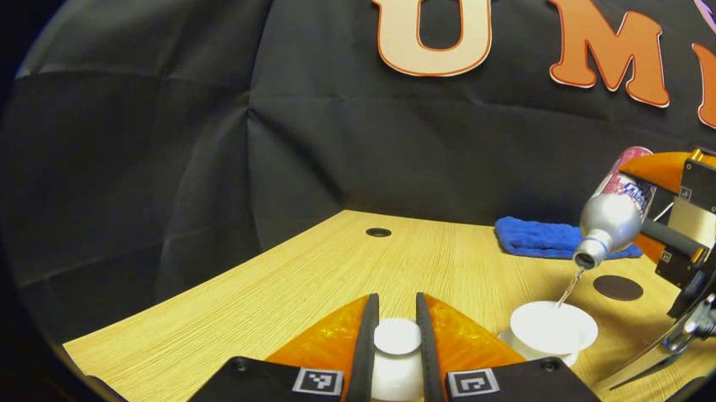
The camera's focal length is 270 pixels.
**Could you estimate how far the wooden table seen at (324, 274) is from the camera? (Unit: inches)**
15.4 inches

**Locate the folded blue cloth with one point.**
(539, 237)

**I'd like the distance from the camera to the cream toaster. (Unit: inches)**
not in the image

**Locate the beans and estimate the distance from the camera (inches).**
can't see any beans

